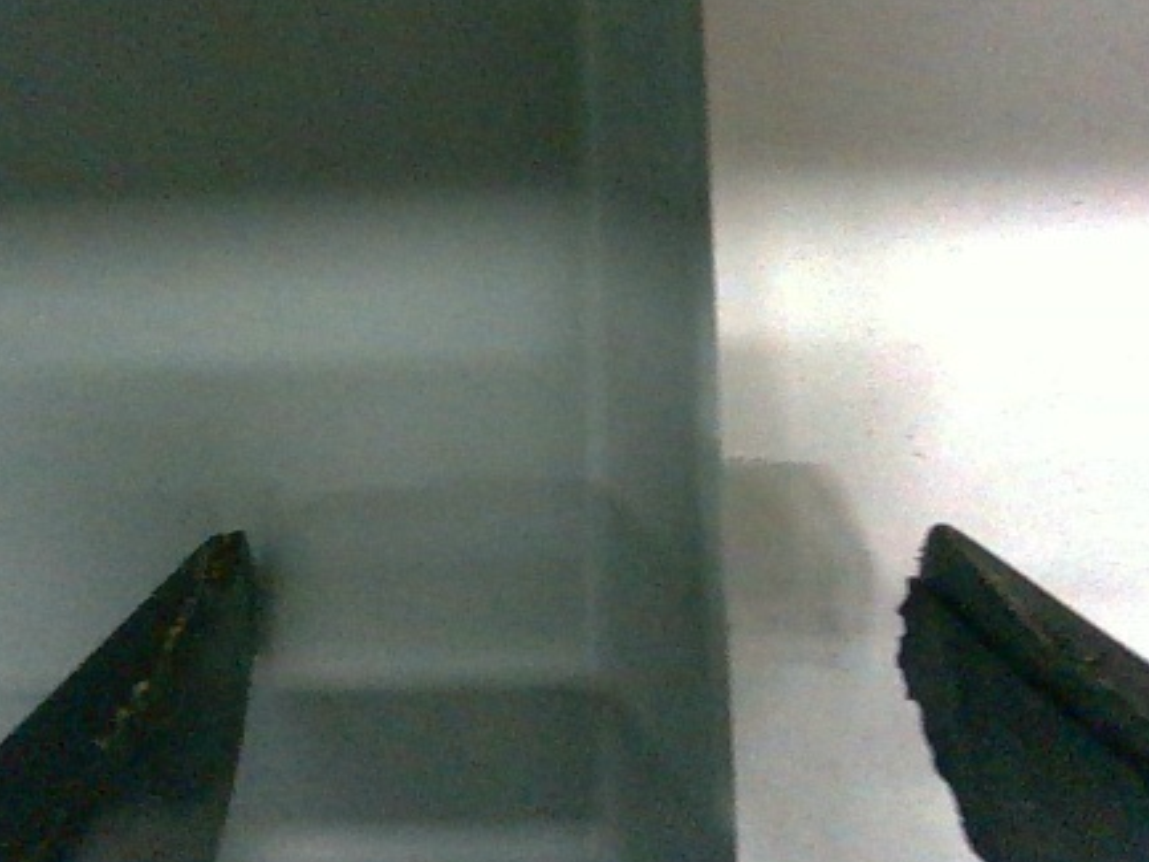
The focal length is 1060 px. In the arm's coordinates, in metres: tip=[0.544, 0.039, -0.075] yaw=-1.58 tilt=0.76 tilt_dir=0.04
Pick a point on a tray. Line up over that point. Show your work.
Tray: pixel (80, 70)
Where the gripper would land: (559, 564)
Error right in the image ≈ -0.050 m
Error up in the image ≈ 0.051 m
Image right, in the arm's axes = (cos(yaw), sin(yaw)) = (cos(-1.58), sin(-1.58)) = (-0.009, -1.000)
Image up, in the arm's axes = (-sin(yaw), cos(yaw)) = (1.000, -0.009)
Move = error right × image right + error up × image up = -0.050 × (-0.009, -1.000) + 0.051 × (1.000, -0.009) = (0.051, 0.050) m
Goal = tip + move = (0.544, 0.039) + (0.051, 0.050) = (0.595, 0.089) m
Distance to move = √(0.051² + 0.050²) = 0.071 m
Lined up to begin with (within 0.02 m)? 0.071 ≥ 0.02, so no
